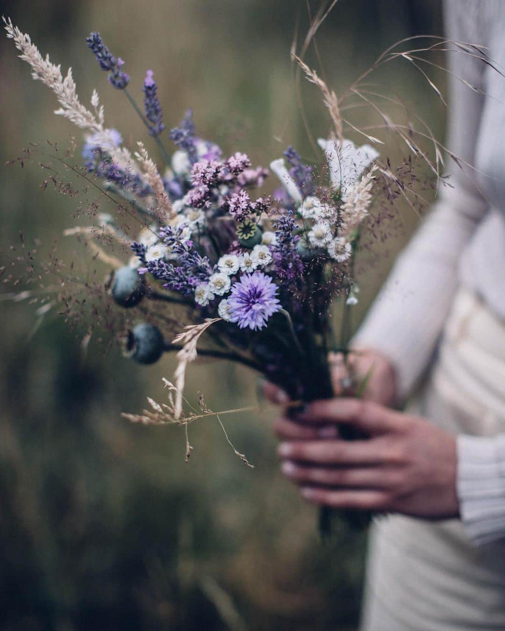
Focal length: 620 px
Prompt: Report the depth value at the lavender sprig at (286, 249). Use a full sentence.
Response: The lavender sprig at (286, 249) sits 378 millimetres from the camera.

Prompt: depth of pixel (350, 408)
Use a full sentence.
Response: Seen from the camera, pixel (350, 408) lies at a depth of 551 millimetres.

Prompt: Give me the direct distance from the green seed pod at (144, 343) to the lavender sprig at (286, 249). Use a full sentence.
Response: A string stretched from the green seed pod at (144, 343) to the lavender sprig at (286, 249) would measure 139 millimetres.

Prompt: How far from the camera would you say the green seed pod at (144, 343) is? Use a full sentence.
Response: The green seed pod at (144, 343) appears at a camera distance of 453 millimetres.

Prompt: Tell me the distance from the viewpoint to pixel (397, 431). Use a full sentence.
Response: The z-distance from the camera to pixel (397, 431) is 550 millimetres.

